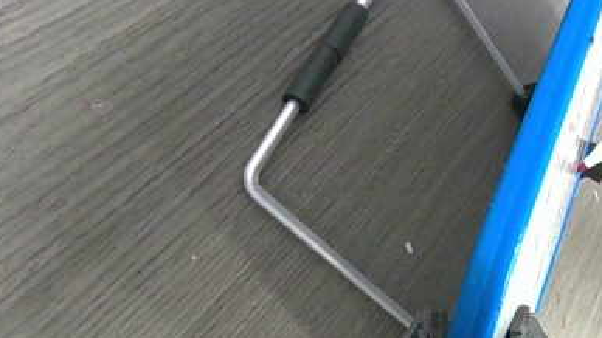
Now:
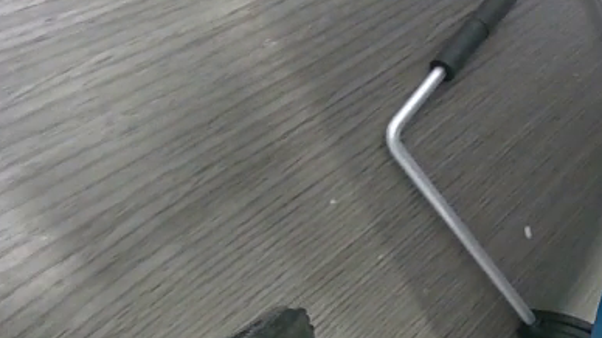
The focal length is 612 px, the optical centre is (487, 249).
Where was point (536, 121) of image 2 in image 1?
[404, 136]
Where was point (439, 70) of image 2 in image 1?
[293, 104]
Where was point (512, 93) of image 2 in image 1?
[376, 112]
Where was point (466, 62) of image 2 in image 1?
[321, 90]
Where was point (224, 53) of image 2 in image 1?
[44, 124]
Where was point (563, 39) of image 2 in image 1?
[424, 48]
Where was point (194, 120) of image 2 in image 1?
[20, 201]
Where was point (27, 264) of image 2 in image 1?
out of view
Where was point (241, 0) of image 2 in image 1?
[55, 64]
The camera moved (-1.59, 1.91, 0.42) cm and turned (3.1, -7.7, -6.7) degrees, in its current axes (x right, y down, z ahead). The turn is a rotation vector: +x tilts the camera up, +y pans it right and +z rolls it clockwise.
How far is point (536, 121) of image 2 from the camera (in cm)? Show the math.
In image 1: (404, 136)
Lens distortion: small
Without the rotation = (404, 136) rotated by (-3.1, 7.7, 6.7) degrees = (499, 167)
Shift in y = 167 − 121 = 46 px
Pixels from centre = 167 − 249 = -82 px
Depth = (focal length × move down − pixels from centre × move ahead) / shift = (612 × 1.91 − (-82) × 0.42) / 46 = (1168.92 − (-34.44)) / 46 = 1203.36 / 46 = 26.2 cm
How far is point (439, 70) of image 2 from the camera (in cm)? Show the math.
In image 1: (293, 104)
Lens distortion: small
Without the rotation = (293, 104) rotated by (-3.1, 7.7, 6.7) degrees = (397, 126)
Shift in y = 126 − 70 = 56 px
Pixels from centre = 126 − 249 = -123 px
Depth = (focal length × move down − pixels from centre × move ahead) / shift = (612 × 1.91 − (-123) × 0.42) / 56 = (1168.92 − (-51.66)) / 56 = 1220.58 / 56 = 21.8 cm
